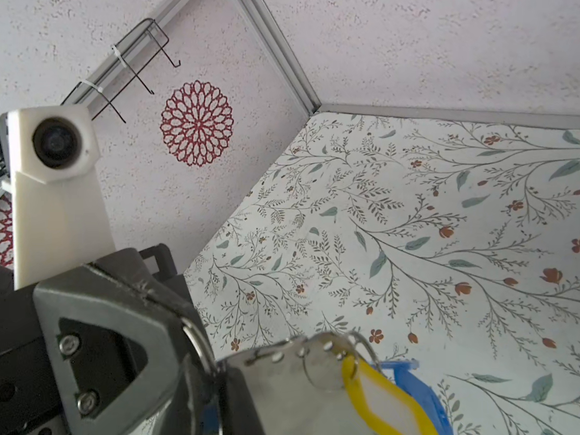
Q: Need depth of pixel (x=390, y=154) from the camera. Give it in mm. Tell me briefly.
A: Along the camera's viewing axis, pixel (x=390, y=154) is 616 mm out.
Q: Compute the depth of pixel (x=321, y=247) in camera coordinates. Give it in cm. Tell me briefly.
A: Relative to the camera, pixel (x=321, y=247) sits at a depth of 57.2 cm.
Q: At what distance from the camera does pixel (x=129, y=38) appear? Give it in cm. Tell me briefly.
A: From the viewpoint of this photo, pixel (x=129, y=38) is 56.0 cm away.
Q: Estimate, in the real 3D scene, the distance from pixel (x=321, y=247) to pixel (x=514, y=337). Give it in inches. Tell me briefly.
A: The direct distance between pixel (x=321, y=247) and pixel (x=514, y=337) works out to 9.8 in.
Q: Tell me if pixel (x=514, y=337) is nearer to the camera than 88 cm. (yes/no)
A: Yes
